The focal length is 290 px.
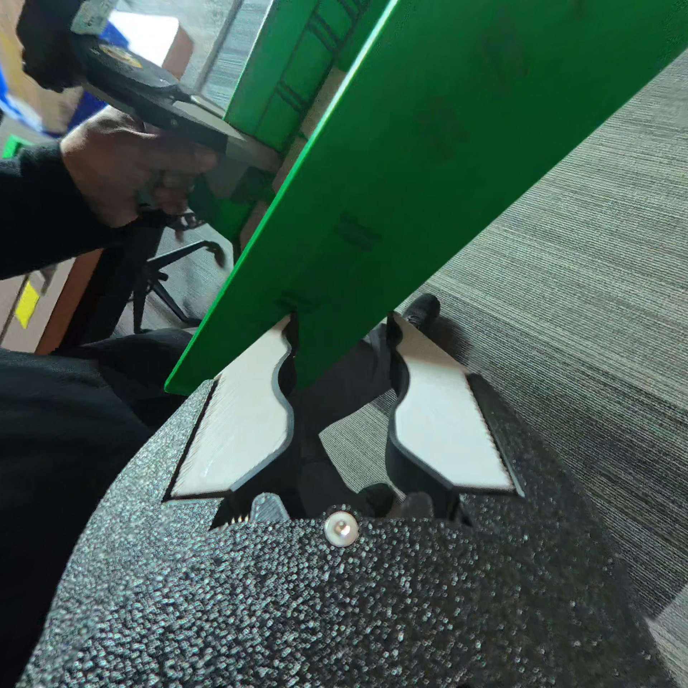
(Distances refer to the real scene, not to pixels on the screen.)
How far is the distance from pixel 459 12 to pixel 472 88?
1.9 cm

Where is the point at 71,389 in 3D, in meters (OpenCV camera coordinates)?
(-0.227, 0.038, 0.240)

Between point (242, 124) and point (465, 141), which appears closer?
point (465, 141)

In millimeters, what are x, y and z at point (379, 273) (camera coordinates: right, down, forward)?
(18, -35, 146)

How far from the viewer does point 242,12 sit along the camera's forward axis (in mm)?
1585

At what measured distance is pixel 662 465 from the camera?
0.697 m

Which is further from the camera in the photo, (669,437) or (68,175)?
(669,437)

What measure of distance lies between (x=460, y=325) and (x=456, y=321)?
0.020 meters

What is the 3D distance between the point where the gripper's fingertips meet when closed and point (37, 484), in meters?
0.220

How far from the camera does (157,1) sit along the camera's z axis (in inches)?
75.27

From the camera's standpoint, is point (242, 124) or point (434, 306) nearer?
point (242, 124)

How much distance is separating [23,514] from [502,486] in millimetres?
256

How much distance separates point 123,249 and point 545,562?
2.670 ft

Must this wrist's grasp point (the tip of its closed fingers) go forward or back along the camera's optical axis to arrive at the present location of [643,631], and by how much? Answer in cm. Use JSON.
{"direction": "back", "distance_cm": 10.9}

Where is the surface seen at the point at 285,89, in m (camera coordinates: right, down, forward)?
(-0.048, -0.207, 0.235)

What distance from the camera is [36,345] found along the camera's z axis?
0.608 meters

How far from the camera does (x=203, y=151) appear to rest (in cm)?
24.1

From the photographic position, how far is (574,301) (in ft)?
2.651

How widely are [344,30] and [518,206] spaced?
2.934 feet

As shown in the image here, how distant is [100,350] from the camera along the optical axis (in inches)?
11.89

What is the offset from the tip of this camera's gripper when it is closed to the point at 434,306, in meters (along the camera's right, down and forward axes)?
(0.288, -0.107, 0.768)

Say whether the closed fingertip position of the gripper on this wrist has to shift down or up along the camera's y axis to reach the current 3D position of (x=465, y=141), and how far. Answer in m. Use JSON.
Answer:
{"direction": "up", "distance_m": 0.058}

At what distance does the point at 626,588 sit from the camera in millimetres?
49

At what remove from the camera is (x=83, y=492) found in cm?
18.9

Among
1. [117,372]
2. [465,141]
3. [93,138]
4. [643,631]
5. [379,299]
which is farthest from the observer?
[117,372]

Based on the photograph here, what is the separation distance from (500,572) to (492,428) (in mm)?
36

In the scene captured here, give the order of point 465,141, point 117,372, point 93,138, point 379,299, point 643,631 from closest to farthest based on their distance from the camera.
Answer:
point 643,631, point 465,141, point 379,299, point 93,138, point 117,372
